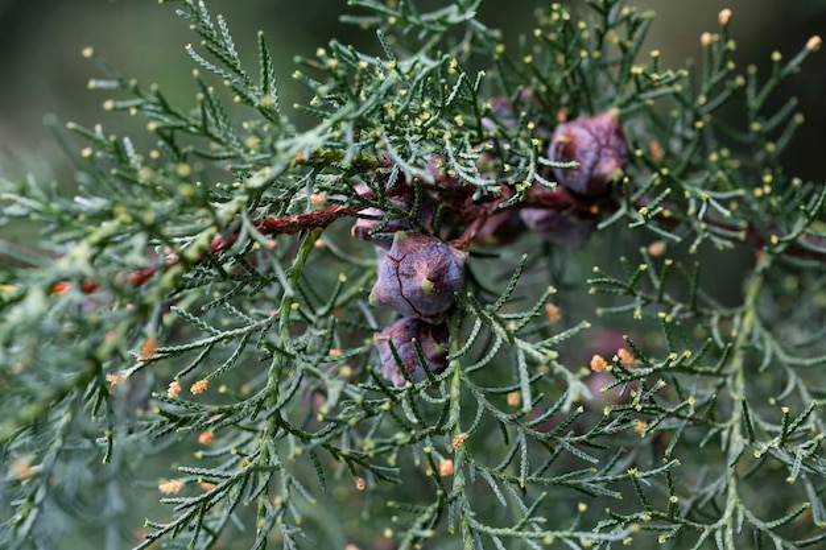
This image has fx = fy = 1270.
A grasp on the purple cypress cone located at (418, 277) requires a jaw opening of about 2cm.
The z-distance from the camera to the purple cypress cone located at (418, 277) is 27cm.
